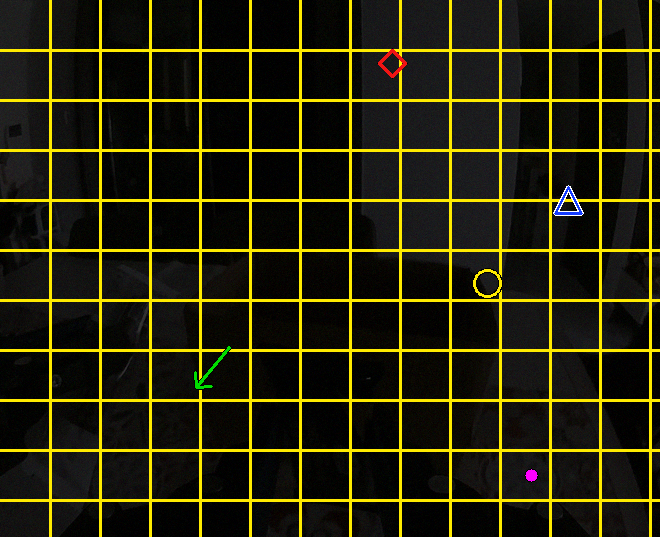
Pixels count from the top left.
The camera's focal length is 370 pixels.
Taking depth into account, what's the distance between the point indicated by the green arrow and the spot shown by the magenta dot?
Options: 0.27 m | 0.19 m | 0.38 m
0.38 m
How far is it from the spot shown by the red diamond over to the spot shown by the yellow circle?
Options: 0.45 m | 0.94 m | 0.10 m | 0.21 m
0.94 m
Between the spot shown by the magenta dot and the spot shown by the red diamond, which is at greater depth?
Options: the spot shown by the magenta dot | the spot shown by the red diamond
the spot shown by the red diamond
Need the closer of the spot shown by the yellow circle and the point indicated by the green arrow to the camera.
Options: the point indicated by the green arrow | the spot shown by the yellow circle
the point indicated by the green arrow
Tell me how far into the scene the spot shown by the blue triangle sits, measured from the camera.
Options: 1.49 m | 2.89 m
2.89 m
